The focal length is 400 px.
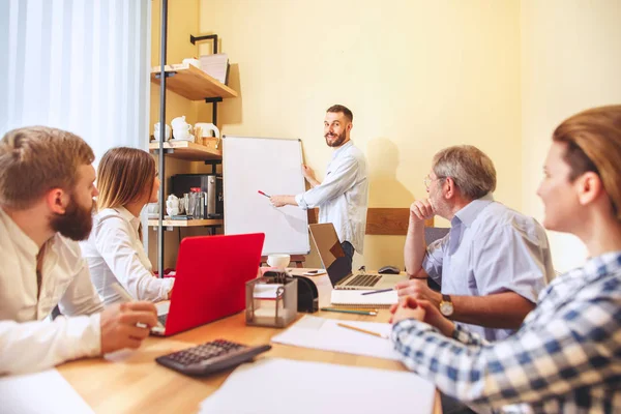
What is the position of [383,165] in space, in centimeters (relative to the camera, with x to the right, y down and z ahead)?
(58, -33, 319)

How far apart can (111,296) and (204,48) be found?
288 cm

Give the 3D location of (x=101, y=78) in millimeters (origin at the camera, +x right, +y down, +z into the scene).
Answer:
(-1182, -731, 2264)

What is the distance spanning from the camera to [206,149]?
300 centimetres

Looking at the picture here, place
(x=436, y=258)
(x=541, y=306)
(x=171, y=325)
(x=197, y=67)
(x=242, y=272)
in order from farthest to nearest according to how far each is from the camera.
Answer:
(x=197, y=67) → (x=436, y=258) → (x=242, y=272) → (x=171, y=325) → (x=541, y=306)

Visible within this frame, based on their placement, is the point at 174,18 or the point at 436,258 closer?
the point at 436,258

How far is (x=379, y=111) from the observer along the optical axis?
10.5 feet

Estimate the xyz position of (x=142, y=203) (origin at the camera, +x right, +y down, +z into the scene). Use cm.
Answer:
(-65, -1, 154)

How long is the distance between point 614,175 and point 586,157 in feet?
0.18

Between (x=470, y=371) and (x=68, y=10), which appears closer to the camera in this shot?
(x=470, y=371)

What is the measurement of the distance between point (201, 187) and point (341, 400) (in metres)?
2.63

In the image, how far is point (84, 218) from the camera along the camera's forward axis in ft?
3.07

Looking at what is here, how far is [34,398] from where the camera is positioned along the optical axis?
61 cm

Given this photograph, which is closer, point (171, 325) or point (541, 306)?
point (541, 306)

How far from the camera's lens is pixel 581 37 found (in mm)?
1814

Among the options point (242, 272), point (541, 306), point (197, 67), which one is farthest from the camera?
point (197, 67)

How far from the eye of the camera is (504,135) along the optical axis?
2.96m

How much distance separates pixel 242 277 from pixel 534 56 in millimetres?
2483

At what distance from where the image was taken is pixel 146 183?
4.98ft

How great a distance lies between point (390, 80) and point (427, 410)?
2948 mm

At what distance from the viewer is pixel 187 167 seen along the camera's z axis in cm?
347

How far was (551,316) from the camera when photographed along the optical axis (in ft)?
1.96

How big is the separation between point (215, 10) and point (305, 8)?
85cm
